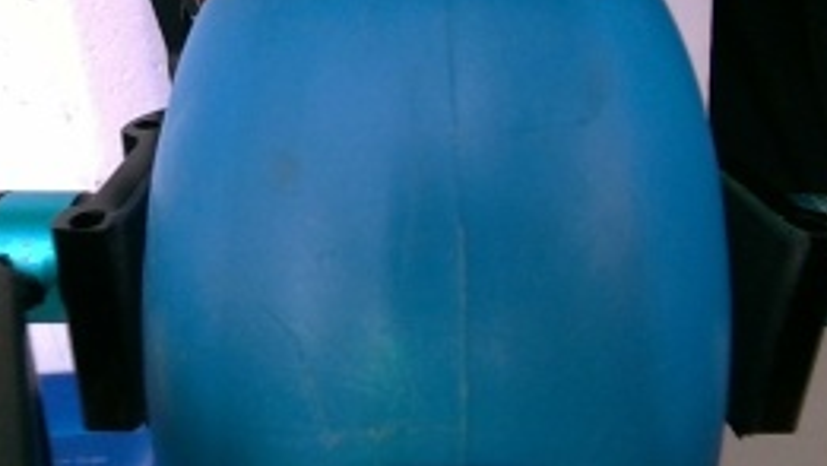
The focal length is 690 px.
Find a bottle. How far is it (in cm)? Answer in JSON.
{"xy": [445, 233], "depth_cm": 6.2}
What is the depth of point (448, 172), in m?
0.063
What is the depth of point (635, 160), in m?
0.065
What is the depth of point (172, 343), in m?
0.069
